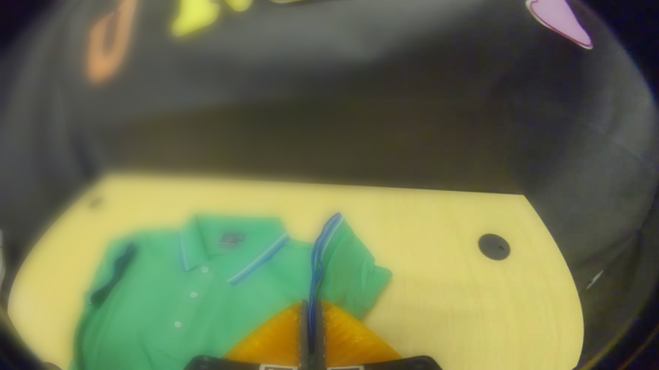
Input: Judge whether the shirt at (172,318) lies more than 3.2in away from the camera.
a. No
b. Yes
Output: b. Yes
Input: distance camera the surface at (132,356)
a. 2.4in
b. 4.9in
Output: b. 4.9in
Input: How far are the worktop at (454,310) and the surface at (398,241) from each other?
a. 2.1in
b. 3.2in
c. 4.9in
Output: c. 4.9in
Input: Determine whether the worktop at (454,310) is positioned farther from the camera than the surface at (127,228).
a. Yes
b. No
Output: b. No
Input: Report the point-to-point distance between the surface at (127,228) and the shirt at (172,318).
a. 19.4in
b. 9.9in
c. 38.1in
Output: b. 9.9in
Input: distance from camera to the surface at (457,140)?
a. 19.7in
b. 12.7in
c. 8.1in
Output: b. 12.7in
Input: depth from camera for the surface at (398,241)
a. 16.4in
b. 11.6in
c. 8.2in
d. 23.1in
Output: b. 11.6in
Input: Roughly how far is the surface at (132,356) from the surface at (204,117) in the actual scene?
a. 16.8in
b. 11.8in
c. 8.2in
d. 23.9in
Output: a. 16.8in
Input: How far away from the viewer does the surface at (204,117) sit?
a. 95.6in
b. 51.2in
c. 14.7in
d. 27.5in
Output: c. 14.7in
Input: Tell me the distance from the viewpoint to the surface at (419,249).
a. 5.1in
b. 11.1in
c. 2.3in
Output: b. 11.1in
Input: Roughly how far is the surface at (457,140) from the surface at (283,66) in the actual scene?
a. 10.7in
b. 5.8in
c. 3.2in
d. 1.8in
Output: a. 10.7in
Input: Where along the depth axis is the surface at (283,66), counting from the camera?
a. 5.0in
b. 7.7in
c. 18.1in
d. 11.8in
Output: d. 11.8in
